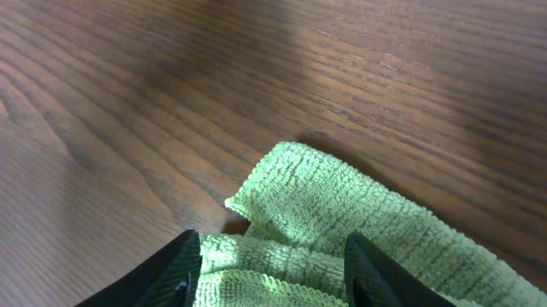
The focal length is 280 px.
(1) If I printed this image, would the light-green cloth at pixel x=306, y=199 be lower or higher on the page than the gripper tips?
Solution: higher
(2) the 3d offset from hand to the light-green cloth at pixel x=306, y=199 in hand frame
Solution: right 0.6 inches, up 0.2 inches and forward 1.0 inches
